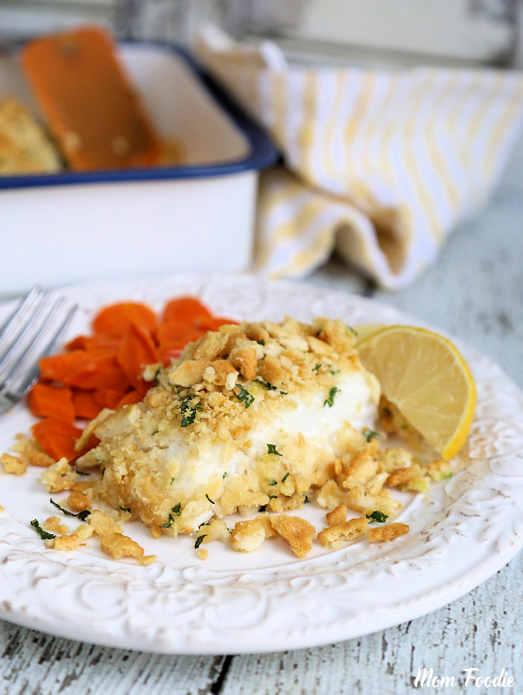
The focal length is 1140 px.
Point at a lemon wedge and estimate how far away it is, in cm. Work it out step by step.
Position in the image: (424, 383)
Edge pixels: (373, 326), (467, 437)
Apparent span = √((467 − 373)² + (437 − 326)²) = 145 px
Actual span ≈ 5.9 cm
Depth = focal length × actual span ÷ apparent span = 1140 × 5.9 ÷ 145 = 46.4 cm
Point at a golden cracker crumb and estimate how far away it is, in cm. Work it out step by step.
Position in the image: (343, 532)
Edge pixels: (319, 541), (368, 523)
Apparent span = √((368 − 319)² + (541 − 523)²) = 52 px
Actual span ≈ 1.9 cm
Depth = focal length × actual span ÷ apparent span = 1140 × 1.9 ÷ 52 = 41.7 cm
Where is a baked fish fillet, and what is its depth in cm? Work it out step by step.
Position in the image: (237, 423)
Edge pixels: (99, 490), (360, 366)
Apparent span = √((360 − 99)² + (490 − 366)²) = 289 px
Actual span ≈ 11.0 cm
Depth = focal length × actual span ÷ apparent span = 1140 × 11.0 ÷ 289 = 43.4 cm
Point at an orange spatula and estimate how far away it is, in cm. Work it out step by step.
Position in the image: (89, 100)
Edge pixels: (47, 36), (131, 165)
Apparent span = √((131 − 47)² + (165 − 36)²) = 154 px
Actual span ≈ 9.8 cm
Depth = focal length × actual span ÷ apparent span = 1140 × 9.8 ÷ 154 = 72.5 cm
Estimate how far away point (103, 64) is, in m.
0.744
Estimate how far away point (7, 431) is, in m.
0.467
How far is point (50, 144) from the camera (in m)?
0.723
